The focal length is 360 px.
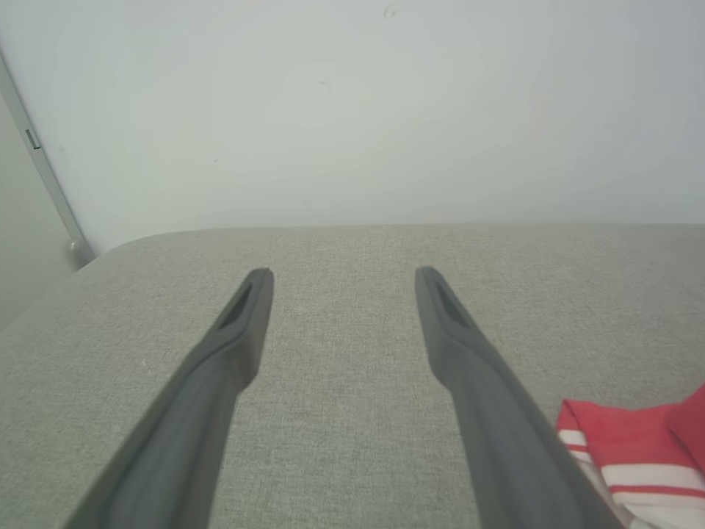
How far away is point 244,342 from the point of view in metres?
0.08

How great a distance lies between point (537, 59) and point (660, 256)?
34.9 centimetres

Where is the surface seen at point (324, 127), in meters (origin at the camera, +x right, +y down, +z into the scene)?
(-0.048, -0.236, 0.610)

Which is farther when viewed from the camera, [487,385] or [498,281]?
[498,281]

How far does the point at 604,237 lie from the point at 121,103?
776mm

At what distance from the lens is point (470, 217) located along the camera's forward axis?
0.67 m

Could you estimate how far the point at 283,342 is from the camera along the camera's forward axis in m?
0.28

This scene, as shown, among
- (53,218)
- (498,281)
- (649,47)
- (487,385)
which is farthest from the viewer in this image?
(53,218)

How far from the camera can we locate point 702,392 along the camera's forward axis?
16.5 centimetres

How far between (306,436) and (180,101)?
614 mm

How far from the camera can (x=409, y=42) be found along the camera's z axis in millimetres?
529

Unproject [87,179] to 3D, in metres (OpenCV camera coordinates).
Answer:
(-0.534, -0.171, 0.712)

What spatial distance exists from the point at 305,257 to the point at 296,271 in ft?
0.10

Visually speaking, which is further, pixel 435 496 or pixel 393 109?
pixel 393 109

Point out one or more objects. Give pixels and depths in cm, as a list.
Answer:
- garment (696, 455): 16.8 cm

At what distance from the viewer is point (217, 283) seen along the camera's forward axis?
36.7 cm

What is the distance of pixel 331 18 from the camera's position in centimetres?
52.3

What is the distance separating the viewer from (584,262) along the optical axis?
0.35 meters
